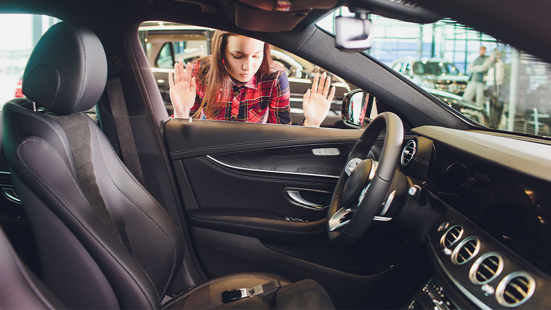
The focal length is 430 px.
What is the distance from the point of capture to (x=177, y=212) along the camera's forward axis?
1.97 m

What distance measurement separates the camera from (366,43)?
1.29 metres

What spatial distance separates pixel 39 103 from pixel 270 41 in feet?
2.93

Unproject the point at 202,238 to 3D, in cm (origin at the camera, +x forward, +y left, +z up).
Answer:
(196, 34, -39)

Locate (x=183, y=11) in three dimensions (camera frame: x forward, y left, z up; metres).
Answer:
(1.74, 0.38, 0.59)

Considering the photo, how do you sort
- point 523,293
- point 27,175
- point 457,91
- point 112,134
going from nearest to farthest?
point 523,293, point 27,175, point 112,134, point 457,91

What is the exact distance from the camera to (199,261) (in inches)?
77.6

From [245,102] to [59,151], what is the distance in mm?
1087

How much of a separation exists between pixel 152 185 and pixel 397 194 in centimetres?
112

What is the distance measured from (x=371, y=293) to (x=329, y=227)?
488 mm

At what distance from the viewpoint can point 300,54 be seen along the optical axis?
1744 mm

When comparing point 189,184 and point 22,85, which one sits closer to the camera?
point 22,85

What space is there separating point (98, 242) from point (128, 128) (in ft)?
2.60

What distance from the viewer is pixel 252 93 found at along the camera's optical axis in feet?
7.15

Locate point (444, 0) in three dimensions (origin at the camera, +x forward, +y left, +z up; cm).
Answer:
(64, -25, 23)

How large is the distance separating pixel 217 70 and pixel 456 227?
4.51 feet

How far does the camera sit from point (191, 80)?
214cm

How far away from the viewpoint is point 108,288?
123 centimetres

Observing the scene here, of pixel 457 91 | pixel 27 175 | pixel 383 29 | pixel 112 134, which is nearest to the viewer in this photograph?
pixel 27 175

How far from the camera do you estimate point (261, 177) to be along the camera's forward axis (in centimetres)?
195

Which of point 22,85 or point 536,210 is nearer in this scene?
point 536,210

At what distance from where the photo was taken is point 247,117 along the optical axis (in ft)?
6.93

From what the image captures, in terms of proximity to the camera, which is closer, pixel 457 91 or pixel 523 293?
pixel 523 293
